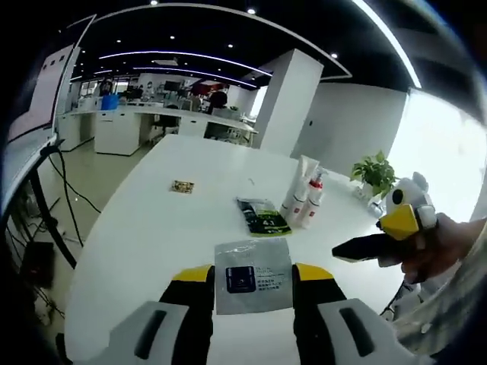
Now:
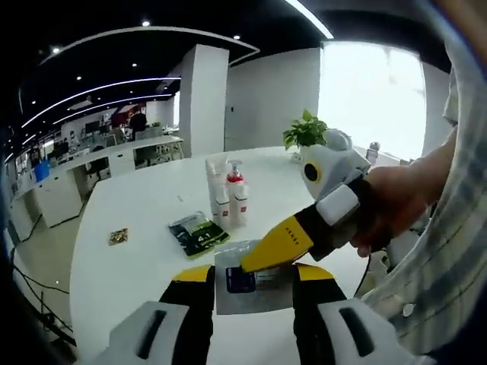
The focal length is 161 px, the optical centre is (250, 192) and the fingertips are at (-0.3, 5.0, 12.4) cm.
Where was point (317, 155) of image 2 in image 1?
[407, 185]
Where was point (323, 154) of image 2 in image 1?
[411, 186]
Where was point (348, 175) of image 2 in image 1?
[423, 209]
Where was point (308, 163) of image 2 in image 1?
[398, 189]
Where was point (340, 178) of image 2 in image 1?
[416, 209]
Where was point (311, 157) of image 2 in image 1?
[402, 184]
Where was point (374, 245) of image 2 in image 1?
[419, 273]
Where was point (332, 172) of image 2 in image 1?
[413, 203]
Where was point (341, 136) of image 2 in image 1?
[423, 178]
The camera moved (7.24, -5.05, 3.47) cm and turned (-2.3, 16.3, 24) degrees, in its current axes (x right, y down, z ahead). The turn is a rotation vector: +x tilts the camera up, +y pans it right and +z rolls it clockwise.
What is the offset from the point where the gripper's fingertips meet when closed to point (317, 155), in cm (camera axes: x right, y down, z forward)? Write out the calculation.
In image 1: (407, 185)
Lens distortion: too large to triangulate
Estimated depth ≈ 16.6 cm
Right of the camera ≈ 7.5 cm
Down from the camera ≈ -4.2 cm
From the fingertips = (right, down, depth) - fingertips = (7.5, -4.2, 16.6) - (-0.3, 5.0, 12.4) = (7.8, -9.2, 4.2) cm
Between the fingers? no
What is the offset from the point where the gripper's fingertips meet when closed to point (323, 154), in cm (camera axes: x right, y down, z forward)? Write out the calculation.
In image 1: (411, 186)
Lens distortion: too large to triangulate
Estimated depth ≈ 16.0 cm
Right of the camera ≈ 7.9 cm
Down from the camera ≈ -4.1 cm
From the fingertips = (right, down, depth) - fingertips = (7.9, -4.1, 16.0) - (-0.3, 5.0, 12.4) = (8.2, -9.1, 3.6) cm
Between the fingers? no
